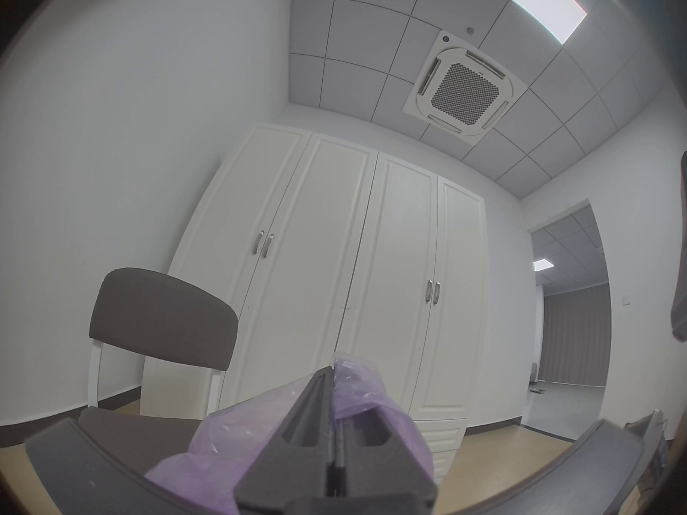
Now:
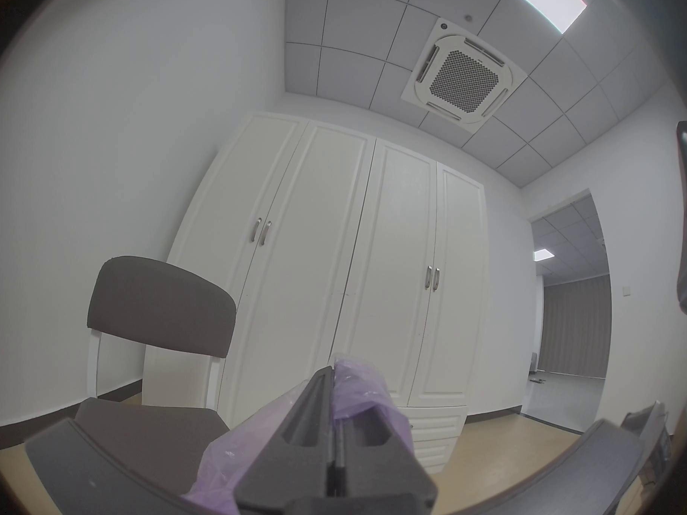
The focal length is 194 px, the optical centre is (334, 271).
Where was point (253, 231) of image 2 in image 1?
[256, 244]
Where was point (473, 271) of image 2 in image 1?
[473, 284]
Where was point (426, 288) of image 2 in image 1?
[427, 301]
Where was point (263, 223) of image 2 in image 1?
[265, 235]
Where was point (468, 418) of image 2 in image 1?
[467, 430]
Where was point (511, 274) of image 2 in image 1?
[511, 285]
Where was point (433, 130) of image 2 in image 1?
[434, 143]
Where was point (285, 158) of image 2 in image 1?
[288, 171]
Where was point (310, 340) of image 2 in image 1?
[311, 353]
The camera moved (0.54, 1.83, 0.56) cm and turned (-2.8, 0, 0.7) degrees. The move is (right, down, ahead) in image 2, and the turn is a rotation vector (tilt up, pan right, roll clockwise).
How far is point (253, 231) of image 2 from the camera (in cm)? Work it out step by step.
In image 1: (256, 244)
Lens distortion: small
Without the rotation = (256, 244) rotated by (2.8, 0, -0.7) degrees = (255, 235)
Shift in y = 235 − 231 = 4 px, too small to triangulate
Depth ≈ 77.3 cm
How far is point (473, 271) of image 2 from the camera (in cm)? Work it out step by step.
In image 1: (473, 284)
Lens distortion: too large to triangulate
Depth ≈ 90.2 cm
